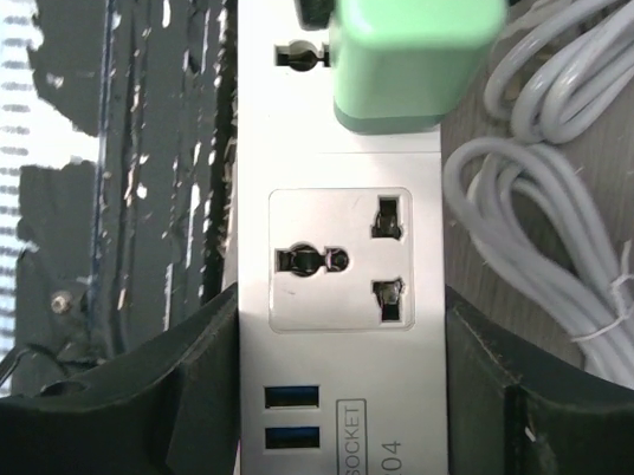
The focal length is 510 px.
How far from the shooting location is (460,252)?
0.756ft

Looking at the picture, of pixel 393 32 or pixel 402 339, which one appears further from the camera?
pixel 402 339

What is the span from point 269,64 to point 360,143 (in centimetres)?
2.8

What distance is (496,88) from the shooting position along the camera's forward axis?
0.719 ft

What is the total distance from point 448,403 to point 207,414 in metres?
0.06

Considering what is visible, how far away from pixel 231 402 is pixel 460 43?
0.09 meters

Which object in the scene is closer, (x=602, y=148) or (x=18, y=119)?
(x=602, y=148)

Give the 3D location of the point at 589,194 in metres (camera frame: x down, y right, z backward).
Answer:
(-0.018, 0.116, -0.210)

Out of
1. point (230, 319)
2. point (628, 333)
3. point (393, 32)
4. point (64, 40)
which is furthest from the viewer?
point (64, 40)

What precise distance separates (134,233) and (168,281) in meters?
0.03

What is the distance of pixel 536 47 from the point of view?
0.697 ft

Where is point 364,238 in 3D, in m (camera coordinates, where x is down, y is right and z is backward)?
(0.000, 0.011, -0.119)

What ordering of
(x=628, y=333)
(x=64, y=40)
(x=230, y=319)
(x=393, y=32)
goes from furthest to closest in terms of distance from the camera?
1. (x=64, y=40)
2. (x=628, y=333)
3. (x=230, y=319)
4. (x=393, y=32)

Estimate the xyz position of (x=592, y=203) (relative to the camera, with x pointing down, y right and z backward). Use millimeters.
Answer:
(-14, 118, -211)

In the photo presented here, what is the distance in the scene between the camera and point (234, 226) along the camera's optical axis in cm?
25.3

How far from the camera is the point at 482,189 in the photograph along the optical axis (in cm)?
22.4

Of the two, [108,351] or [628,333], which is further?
[108,351]

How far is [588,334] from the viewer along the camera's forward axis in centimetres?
19.3

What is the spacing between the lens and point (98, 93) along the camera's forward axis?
26.1cm

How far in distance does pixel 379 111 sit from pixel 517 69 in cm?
15.0

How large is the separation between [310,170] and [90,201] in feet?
0.61

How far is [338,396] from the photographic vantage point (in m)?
0.12

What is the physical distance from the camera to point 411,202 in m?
0.12
